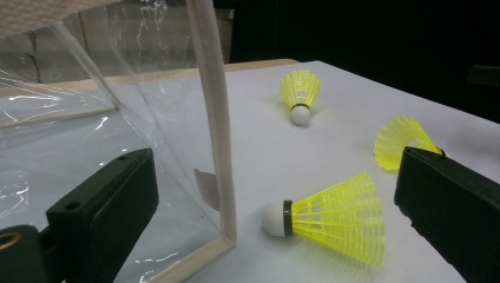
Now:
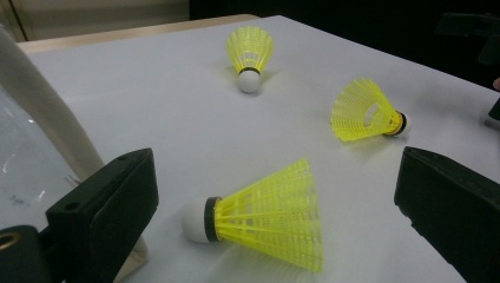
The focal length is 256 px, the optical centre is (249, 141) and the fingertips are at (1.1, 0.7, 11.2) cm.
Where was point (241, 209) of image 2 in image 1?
[313, 208]
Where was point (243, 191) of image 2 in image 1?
[314, 196]
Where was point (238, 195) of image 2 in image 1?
[309, 198]
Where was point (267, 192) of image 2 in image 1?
[336, 196]
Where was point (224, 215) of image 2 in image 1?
[299, 213]
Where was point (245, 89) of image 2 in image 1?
[297, 121]
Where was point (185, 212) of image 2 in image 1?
[265, 209]
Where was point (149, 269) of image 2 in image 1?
[236, 252]
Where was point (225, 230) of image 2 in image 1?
[299, 225]
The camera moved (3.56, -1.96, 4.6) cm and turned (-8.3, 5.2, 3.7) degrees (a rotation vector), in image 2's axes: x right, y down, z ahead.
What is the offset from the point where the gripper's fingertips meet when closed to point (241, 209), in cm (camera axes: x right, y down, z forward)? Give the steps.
In image 1: (313, 208)
Lens distortion: small
With the camera's turn undone = (313, 208) rotated by (8.3, -5.2, -3.7) degrees = (290, 165)
Disparity in x = 290 - 241 = 49 px
Pixels from centre = 290 - 249 = 41 px
Depth = (focal length * move right - pixels from centre * move ahead) / disparity = (256 * 3.56 - 41 * 4.6) / 49 = (911.36 - 188.6) / 49 = 722.76 / 49 = 14.8 cm
Right of the camera = (x - centre x) * depth / focal length = (241 - 249) * 14.8 / 256 = -0.5 cm
Down from the camera = (y - centre y) * depth / focal length = (209 - 141) * 14.8 / 256 = 3.9 cm
From the fingertips = (right, down, depth) - fingertips = (-0.5, 3.9, 14.8) - (1.1, 0.7, 11.2) = (-1.6, 3.2, 3.6) cm
Between the fingers? no
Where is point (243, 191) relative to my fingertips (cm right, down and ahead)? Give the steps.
In image 1: (314, 196)
Lens distortion: small
With the camera's turn undone = (314, 196) rotated by (8.3, -5.2, -3.7) degrees = (291, 154)
Disparity in x = 291 - 243 = 48 px
Pixels from centre = 291 - 249 = 42 px
Depth = (focal length * move right - pixels from centre * move ahead) / disparity = (256 * 3.56 - 42 * 4.6) / 48 = (911.36 - 193.2) / 48 = 718.16 / 48 = 15.0 cm
Right of the camera = (x - centre x) * depth / focal length = (243 - 249) * 15.0 / 256 = -0.4 cm
Down from the camera = (y - centre y) * depth / focal length = (191 - 141) * 15.0 / 256 = 2.9 cm
From the fingertips = (right, down, depth) - fingertips = (-0.4, 2.9, 15.0) - (1.1, 0.7, 11.2) = (-1.5, 2.2, 3.8) cm
Between the fingers? no
